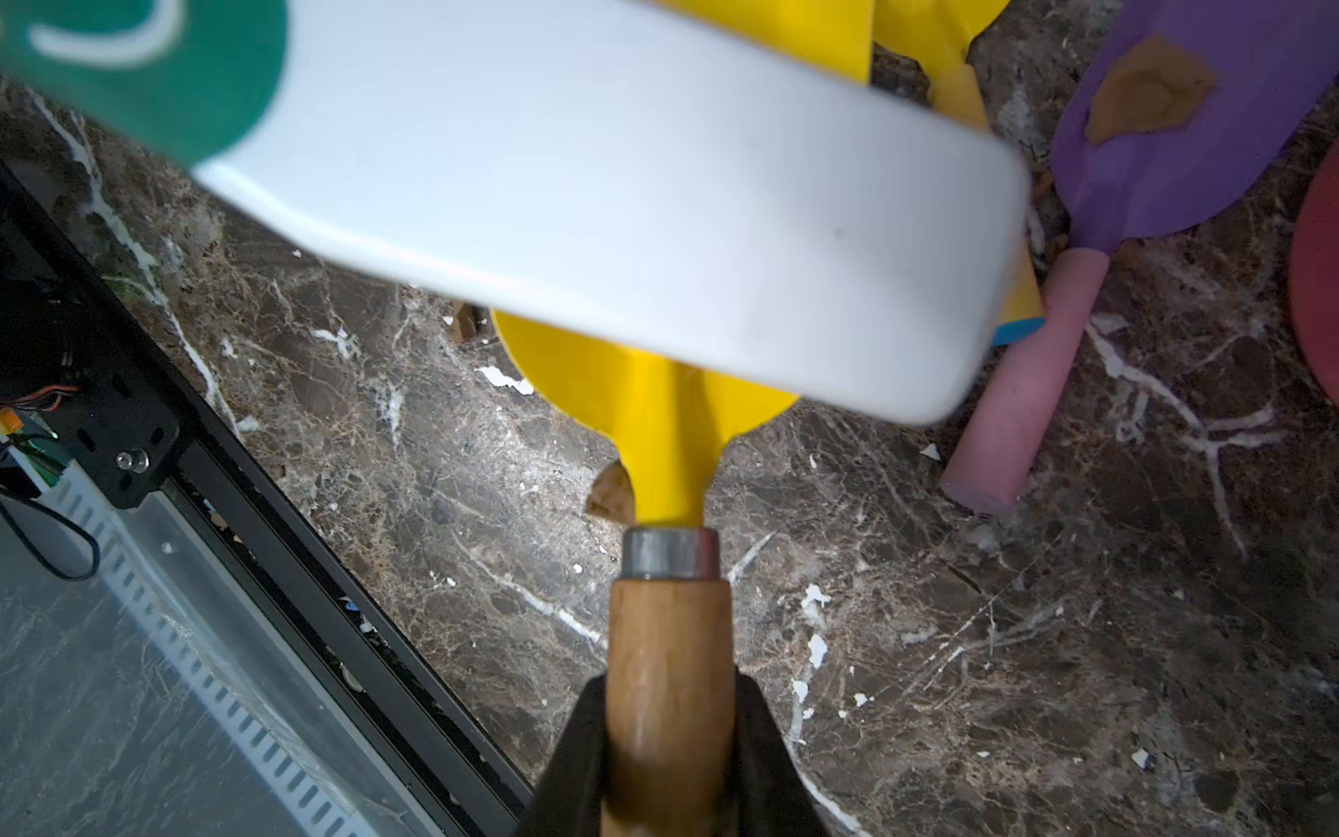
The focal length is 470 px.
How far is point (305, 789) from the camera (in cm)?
27.1
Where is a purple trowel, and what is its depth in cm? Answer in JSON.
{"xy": [1146, 184], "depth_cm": 18.1}
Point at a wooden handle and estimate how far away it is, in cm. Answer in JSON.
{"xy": [671, 632], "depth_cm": 7.4}
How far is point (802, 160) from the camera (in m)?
0.051
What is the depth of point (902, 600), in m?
0.214
